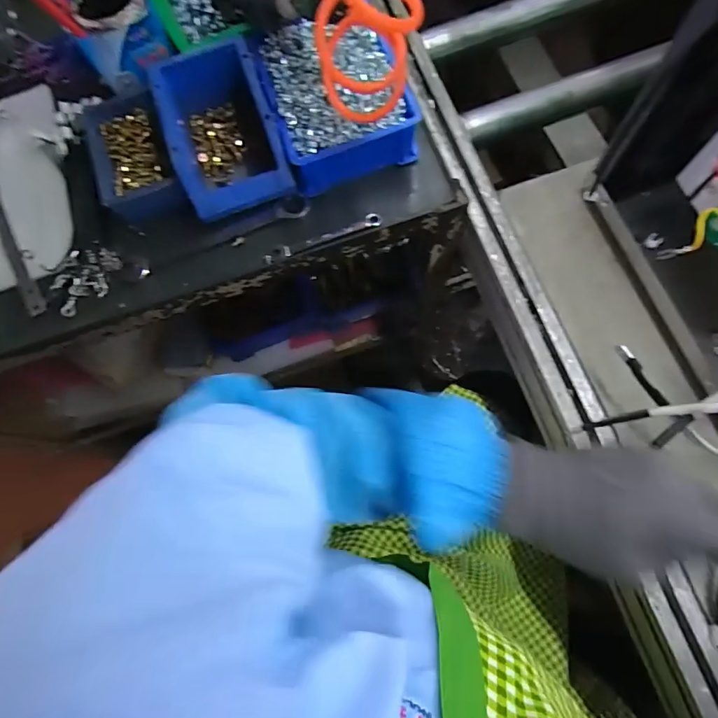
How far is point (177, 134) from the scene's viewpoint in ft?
1.647

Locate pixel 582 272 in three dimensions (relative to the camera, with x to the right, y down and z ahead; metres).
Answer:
(0.247, -0.095, 0.484)

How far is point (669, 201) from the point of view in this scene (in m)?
0.454

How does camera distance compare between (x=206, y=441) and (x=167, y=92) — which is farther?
(x=167, y=92)

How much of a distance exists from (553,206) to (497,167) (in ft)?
1.851

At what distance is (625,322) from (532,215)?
155 millimetres

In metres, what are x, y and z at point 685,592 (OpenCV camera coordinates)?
(0.292, 0.209, 0.392)

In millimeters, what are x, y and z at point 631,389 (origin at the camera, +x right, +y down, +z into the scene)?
(271, 30, 436)

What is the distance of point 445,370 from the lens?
1087mm

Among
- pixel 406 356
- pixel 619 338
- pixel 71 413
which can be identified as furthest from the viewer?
pixel 406 356

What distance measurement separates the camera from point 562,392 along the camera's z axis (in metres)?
0.448

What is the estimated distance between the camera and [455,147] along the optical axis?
53.5cm

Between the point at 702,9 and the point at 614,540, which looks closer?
the point at 614,540

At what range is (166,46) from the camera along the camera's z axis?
0.522m

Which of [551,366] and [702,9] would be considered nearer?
[702,9]

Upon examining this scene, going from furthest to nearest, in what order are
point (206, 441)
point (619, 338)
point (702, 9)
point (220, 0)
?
1. point (220, 0)
2. point (619, 338)
3. point (702, 9)
4. point (206, 441)

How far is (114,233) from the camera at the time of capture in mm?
535

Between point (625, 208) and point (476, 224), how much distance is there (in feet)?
0.543

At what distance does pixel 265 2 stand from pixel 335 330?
21.85 inches

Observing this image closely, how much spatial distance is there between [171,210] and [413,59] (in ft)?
1.230

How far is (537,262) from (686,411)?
8.11 inches

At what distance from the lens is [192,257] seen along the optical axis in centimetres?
50.6

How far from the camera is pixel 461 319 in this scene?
3.388 feet
